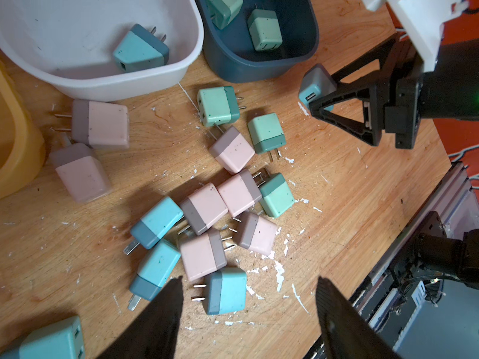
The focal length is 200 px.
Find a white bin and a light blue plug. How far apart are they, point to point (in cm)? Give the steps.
White bin: at (59, 38), depth ≈ 21.1 cm
Light blue plug: at (141, 53), depth ≈ 21.7 cm
Difference across the image ≈ 8.4 cm
Depth difference = 21.7 - 21.1 = 0.6 cm
Total distance = sqrt(difference across the image^2 + depth difference^2) = sqrt(8.4^2 + 0.6^2) = 8.4 cm
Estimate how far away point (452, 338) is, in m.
0.43
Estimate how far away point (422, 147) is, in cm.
47.4
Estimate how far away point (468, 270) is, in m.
0.33
